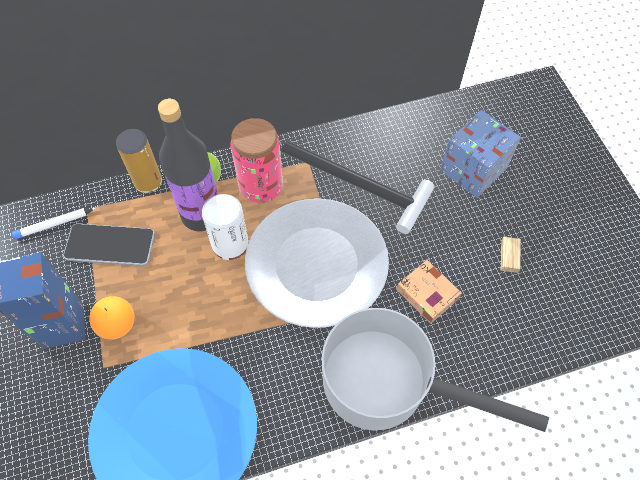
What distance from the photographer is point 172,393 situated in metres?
1.036

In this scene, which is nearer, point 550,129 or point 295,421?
point 295,421

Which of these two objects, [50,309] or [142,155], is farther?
[142,155]

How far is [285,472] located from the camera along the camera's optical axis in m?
1.830

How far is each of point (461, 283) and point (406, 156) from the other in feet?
0.924

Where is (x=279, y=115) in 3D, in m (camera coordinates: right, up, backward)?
(-0.109, 0.334, -1.739)

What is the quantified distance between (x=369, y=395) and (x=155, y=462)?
34.5 cm

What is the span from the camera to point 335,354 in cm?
106.7

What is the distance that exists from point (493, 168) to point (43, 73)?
951mm

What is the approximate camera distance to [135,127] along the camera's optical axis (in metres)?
1.606

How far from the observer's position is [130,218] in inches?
46.84

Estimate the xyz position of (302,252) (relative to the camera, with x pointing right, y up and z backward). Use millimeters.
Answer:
(-31, -22, -1153)

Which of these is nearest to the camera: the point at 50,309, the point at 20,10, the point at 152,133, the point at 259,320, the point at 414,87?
the point at 50,309

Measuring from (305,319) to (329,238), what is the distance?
0.165 m

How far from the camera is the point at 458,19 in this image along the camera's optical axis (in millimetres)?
1634

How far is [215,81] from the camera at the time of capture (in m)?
1.556

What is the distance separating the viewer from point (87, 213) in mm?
1186
